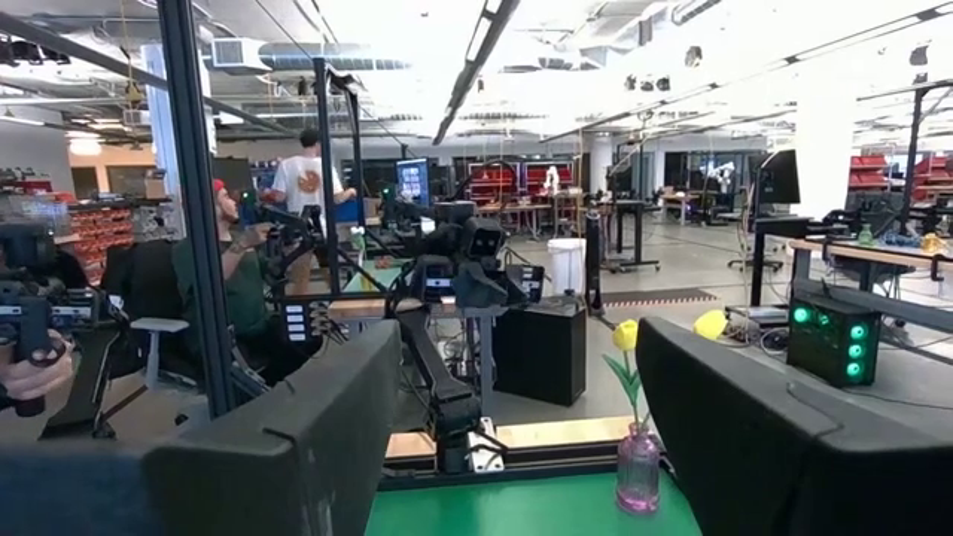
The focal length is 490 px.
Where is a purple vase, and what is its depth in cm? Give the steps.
Position in the image: (636, 474)
Opposite edges: (618, 468), (658, 468)
Apparent size = 658 - 618 = 40 px
Physical size ≈ 5.9 cm
Distance = focal length · physical size / apparent size = 490 · 5.9 / 40 = 72.3 cm
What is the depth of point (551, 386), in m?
2.897
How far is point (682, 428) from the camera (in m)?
0.090
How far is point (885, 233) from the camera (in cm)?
318.1
